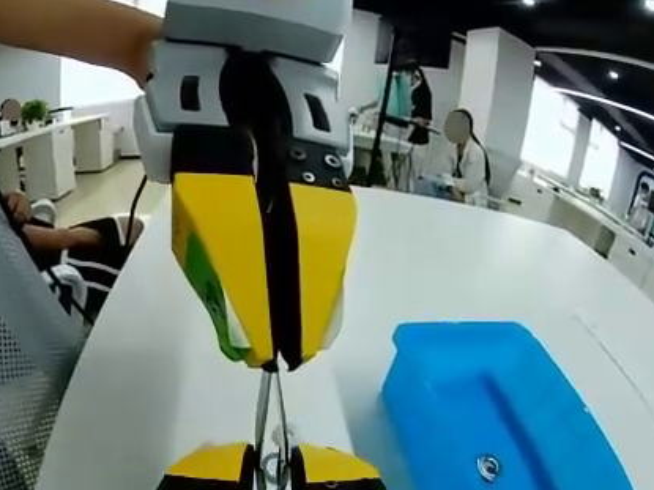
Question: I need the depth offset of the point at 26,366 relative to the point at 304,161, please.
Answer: 0.033 m

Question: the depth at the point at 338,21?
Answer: 0.126 m

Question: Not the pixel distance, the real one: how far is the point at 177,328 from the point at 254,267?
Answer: 0.182 m

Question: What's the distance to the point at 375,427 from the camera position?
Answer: 0.180 m

